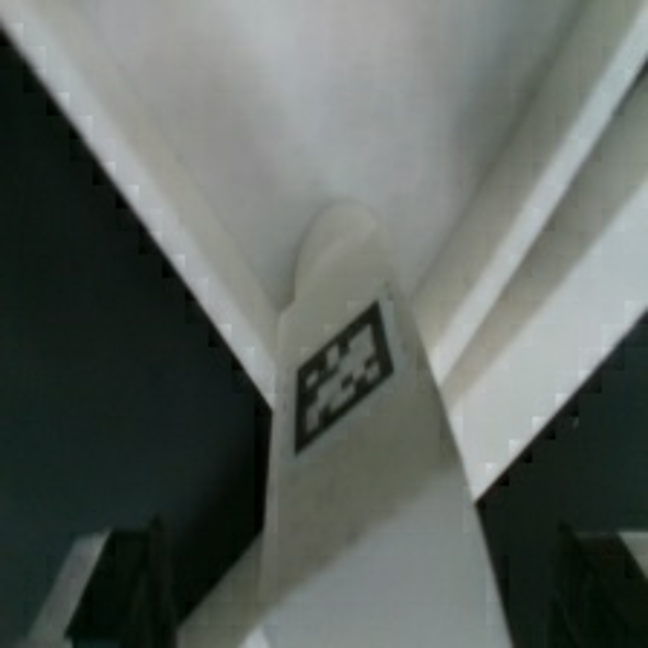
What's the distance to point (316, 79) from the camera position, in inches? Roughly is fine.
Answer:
5 inches from the camera.
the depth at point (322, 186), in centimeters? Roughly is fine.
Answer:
Depth: 15 centimeters.
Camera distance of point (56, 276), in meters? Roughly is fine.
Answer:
I'd estimate 0.15 meters.
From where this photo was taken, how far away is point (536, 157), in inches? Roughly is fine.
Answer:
I'd estimate 5 inches.
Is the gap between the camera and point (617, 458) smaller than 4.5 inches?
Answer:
no
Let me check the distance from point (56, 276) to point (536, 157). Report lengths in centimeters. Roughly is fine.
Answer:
~15 centimeters
